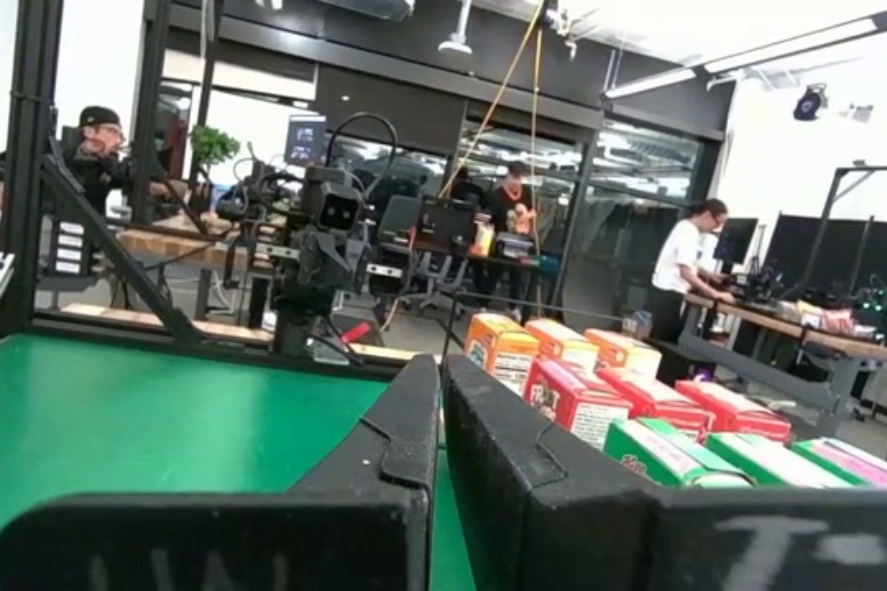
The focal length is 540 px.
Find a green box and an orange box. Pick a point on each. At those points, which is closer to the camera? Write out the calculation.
Green box: pixel (649, 445), depth ≈ 26.5 cm
Orange box: pixel (564, 345), depth ≈ 48.4 cm
Comparison: 26.5 < 48.4
Closer: green box
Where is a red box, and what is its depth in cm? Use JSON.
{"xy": [739, 416], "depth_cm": 36.3}
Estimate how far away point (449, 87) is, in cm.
493.8
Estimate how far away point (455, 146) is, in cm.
500.7
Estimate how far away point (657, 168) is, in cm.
525.4
